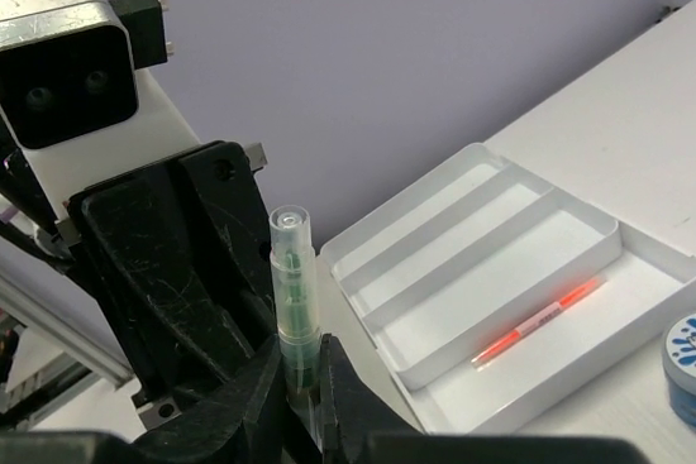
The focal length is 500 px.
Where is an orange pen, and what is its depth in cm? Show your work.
Position in the image: (538, 323)
Endpoints: (473, 364), (599, 278)
Apparent span = √((599 − 473)² + (364 − 278)²) = 153 px
Actual span ≈ 14.9 cm
Depth = focal length × actual span / apparent span = 500 × 14.9 / 153 = 48.7 cm
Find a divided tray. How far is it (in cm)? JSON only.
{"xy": [463, 254], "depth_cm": 56.6}
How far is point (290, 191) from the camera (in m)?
0.719
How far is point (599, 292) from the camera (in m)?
0.471
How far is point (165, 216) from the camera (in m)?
0.162
